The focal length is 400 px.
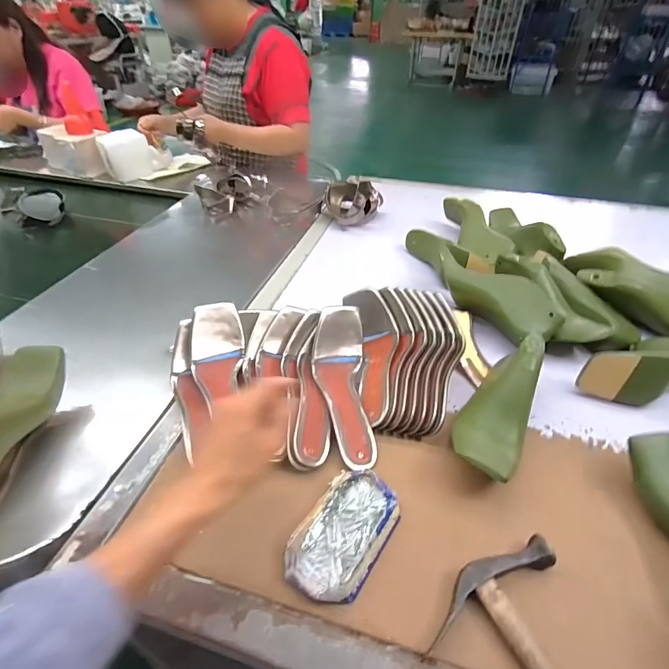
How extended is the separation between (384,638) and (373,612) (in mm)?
21

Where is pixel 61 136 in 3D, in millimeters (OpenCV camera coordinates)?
(-824, -598, 1203)

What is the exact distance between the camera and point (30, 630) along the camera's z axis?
0.231m

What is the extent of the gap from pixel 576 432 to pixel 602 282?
28.8 centimetres

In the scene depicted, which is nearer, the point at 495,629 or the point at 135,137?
the point at 495,629

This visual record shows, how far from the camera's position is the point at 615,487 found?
0.452 meters

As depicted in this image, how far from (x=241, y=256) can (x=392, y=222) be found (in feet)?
1.387

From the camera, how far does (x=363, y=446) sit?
492mm

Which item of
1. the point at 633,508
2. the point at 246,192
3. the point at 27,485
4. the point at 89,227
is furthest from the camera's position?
the point at 89,227

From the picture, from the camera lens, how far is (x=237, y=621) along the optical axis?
1.176ft

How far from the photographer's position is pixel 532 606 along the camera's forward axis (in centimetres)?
36.1

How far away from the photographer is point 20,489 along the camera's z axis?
490mm

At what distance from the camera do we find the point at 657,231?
1077mm

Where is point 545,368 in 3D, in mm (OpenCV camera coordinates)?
(316, 52, 596)

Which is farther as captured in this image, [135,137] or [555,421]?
[135,137]

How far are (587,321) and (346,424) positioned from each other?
421 millimetres

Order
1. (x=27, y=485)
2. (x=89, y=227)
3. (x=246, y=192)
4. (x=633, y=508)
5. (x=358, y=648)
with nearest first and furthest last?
(x=358, y=648) → (x=633, y=508) → (x=27, y=485) → (x=246, y=192) → (x=89, y=227)

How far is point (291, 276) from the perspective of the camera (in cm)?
81.3

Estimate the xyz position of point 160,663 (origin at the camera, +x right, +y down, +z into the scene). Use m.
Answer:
(-0.274, 0.518, 0.627)

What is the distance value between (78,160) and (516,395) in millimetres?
1367

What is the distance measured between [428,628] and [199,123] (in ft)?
4.079

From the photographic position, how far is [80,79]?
158.6cm
